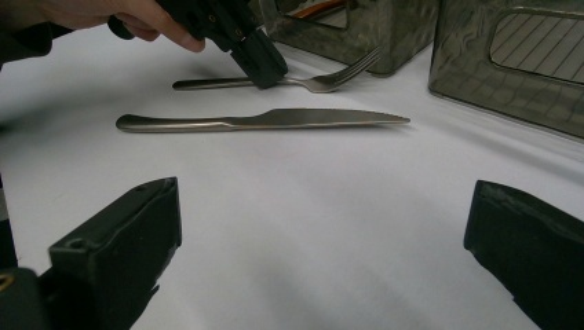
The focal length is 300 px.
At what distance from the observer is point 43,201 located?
21.1 centimetres

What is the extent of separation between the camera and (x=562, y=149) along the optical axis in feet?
0.506

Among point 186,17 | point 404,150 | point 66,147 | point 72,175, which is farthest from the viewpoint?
point 66,147

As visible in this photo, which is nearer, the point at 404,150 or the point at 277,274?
the point at 277,274

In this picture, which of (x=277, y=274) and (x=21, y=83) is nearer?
(x=277, y=274)

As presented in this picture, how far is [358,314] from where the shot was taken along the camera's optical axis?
12.2 cm

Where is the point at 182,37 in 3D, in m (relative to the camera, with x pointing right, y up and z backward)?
(-0.078, 0.092, -0.215)

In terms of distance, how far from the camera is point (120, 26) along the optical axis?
0.240 m

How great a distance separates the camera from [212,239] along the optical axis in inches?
6.34

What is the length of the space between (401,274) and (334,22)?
0.262m

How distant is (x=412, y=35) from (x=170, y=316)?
238 mm

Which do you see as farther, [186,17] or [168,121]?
[168,121]

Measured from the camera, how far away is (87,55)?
390 millimetres

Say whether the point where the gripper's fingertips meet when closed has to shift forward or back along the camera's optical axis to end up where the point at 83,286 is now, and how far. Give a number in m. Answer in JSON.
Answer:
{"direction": "back", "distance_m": 0.059}

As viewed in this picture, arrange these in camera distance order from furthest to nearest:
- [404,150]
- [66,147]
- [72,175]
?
[66,147] > [72,175] > [404,150]

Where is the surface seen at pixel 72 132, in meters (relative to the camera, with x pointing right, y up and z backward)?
(-0.197, 0.029, -0.267)

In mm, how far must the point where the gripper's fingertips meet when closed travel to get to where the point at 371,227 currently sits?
52

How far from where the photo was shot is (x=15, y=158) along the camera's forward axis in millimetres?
256

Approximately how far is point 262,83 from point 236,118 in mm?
42

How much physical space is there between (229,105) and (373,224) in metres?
0.155

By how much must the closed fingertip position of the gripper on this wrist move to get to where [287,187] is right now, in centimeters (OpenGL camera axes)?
(-1.1, -0.7, -6.2)

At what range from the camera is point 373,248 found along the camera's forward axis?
0.140 meters

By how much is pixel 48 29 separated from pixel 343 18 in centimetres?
26.3

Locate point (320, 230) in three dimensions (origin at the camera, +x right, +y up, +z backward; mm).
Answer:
(14, -33, -152)

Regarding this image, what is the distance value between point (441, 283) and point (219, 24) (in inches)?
8.22

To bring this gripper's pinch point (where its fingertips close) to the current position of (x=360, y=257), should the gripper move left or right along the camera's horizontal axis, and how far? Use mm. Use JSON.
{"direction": "right", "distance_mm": 23}

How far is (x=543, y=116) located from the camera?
0.531 ft
